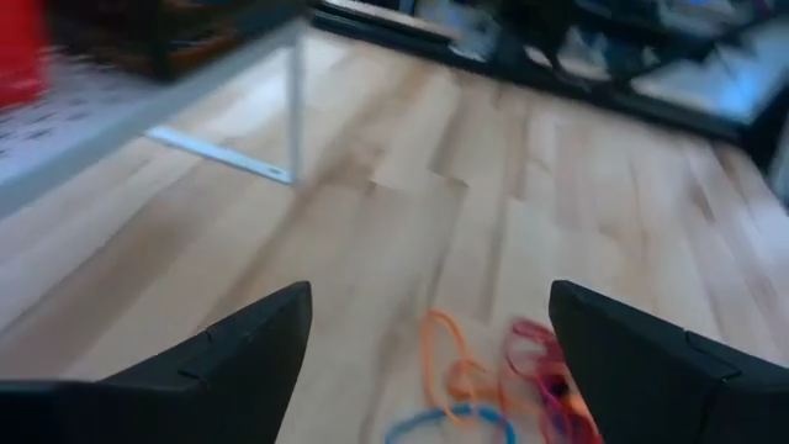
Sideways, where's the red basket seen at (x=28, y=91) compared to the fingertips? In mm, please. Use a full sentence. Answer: Relative to the jaws, the side-to-side position of the red basket is 154mm left.
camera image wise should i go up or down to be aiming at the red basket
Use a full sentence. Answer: In the wrist camera image, pointing straight at the red basket requires the gripper to move up.
